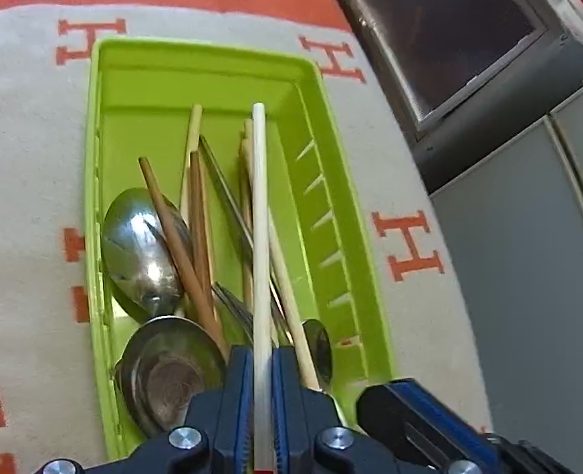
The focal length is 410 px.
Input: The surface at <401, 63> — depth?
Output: About 686 millimetres.
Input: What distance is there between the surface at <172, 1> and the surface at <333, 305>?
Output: About 230 millimetres.
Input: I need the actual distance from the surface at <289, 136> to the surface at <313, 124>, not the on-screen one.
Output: About 22 millimetres.
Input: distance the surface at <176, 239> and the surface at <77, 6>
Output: About 186 millimetres.
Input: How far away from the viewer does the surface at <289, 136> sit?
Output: About 229 millimetres.
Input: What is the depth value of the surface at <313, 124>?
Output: About 211 millimetres.
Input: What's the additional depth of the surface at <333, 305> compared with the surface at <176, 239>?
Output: About 26 millimetres.
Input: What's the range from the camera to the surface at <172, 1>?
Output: About 249 millimetres.
